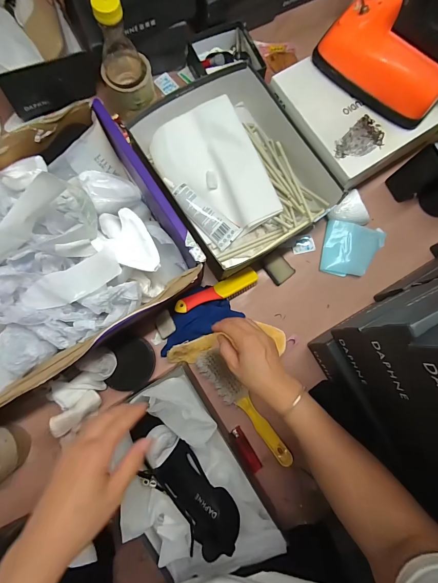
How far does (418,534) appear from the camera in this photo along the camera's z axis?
0.937ft

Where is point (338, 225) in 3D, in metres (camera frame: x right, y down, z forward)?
(0.230, -0.128, 0.576)

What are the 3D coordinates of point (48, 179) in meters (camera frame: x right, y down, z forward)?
(-0.225, -0.148, 0.393)

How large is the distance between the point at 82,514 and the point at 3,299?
27.2 cm

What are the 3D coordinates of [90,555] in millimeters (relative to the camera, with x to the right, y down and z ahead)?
(-191, 391, 441)

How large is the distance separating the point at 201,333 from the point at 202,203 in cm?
23.2

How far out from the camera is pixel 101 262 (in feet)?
1.341

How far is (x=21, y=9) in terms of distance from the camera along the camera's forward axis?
22.31 inches

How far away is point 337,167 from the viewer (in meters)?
0.490

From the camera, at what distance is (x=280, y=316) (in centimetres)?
55.7

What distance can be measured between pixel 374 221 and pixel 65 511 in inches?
25.56

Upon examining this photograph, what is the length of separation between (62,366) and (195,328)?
0.207 metres

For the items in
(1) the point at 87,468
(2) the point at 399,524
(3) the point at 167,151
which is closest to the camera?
(1) the point at 87,468

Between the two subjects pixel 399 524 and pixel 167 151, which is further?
pixel 167 151

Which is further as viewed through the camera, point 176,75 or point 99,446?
point 176,75

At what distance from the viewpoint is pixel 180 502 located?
16.72 inches

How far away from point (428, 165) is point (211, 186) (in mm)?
377

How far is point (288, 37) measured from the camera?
0.674m

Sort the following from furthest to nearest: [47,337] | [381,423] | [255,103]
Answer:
[255,103], [381,423], [47,337]

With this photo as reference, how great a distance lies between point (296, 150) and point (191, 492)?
2.053 ft

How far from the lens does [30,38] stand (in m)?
0.528

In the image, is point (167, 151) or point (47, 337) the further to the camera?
point (167, 151)

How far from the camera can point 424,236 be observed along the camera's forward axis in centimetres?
62.1
